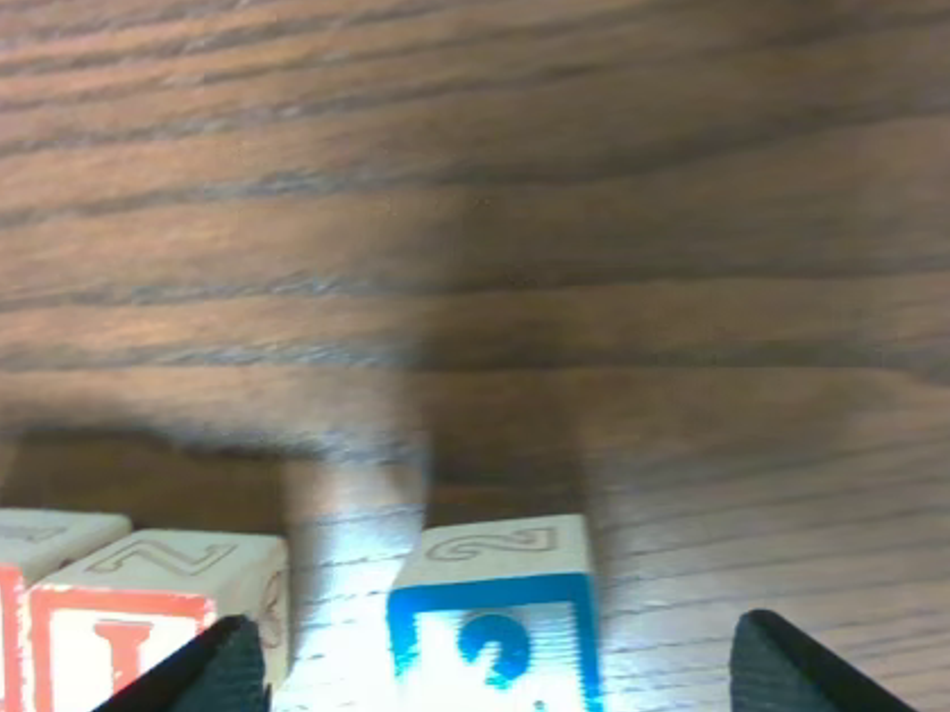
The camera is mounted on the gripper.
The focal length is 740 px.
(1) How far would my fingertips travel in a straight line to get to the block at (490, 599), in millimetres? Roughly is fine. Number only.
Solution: 11
